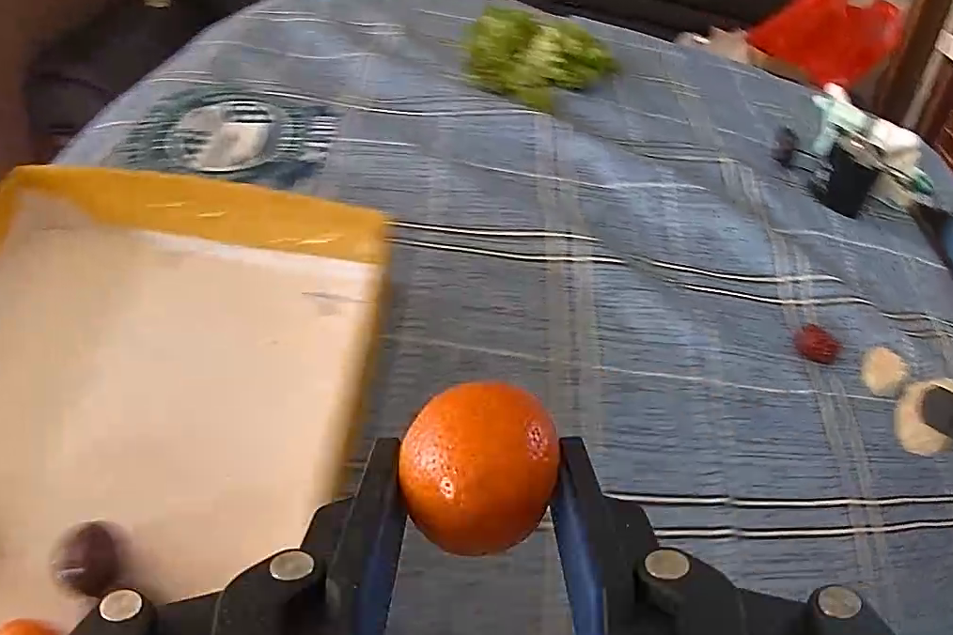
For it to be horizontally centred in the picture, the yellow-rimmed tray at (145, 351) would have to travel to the right.
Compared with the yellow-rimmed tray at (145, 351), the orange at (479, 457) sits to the right in the photo.
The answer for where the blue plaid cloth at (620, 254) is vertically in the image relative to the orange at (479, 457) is up.
